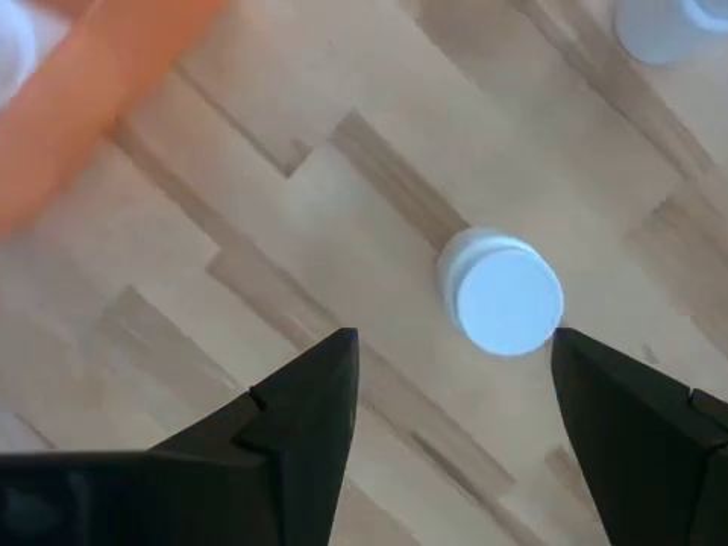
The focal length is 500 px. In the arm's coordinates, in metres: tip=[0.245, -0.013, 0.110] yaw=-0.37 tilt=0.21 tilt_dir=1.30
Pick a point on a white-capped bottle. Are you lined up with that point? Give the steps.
White-capped bottle: pixel (502, 293)
Spot straight below the gripper: (457, 305)
Error right in the picture ≈ 0.016 m
Error up in the picture ≈ 0.004 m
Picture right, in the arm's axes = (cos(yaw), sin(yaw)) = (cos(-0.37), sin(-0.37)) = (0.932, -0.362)
Picture up, in the arm's axes = (-sin(yaw), cos(yaw)) = (0.362, 0.932)
Move = error right * picture right + error up * picture up = 0.016 * (0.932, -0.362) + 0.004 * (0.362, 0.932) = (0.016, -0.002) m
Target = tip + move = (0.245, -0.013) + (0.016, -0.002) = (0.261, -0.015) m
Length of the move = sqrt(0.016^2 + (-0.002)^2) = 0.016 m
Lined up (within 0.02 m)? 0.016 < 0.02, so yes
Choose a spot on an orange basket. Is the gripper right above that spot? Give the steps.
Orange basket: pixel (75, 112)
Spot straight below the gripper: (457, 305)
Error right in the picture ≈ -0.142 m
Error up in the picture ≈ 0.066 m
Picture right, in the arm's axes = (cos(yaw), sin(yaw)) = (cos(-0.37), sin(-0.37)) = (0.932, -0.362)
Picture up, in the arm's axes = (-sin(yaw), cos(yaw)) = (0.362, 0.932)
Move = error right * picture right + error up * picture up = -0.142 * (0.932, -0.362) + 0.066 * (0.362, 0.932) = (-0.108, 0.113) m
Target = tip + move = (0.245, -0.013) + (-0.108, 0.113) = (0.137, 0.100) m
Length of the move = sqrt((-0.108)^2 + 0.113^2) = 0.156 m
Lined up (within 0.02 m)? 0.156 >= 0.02, so no
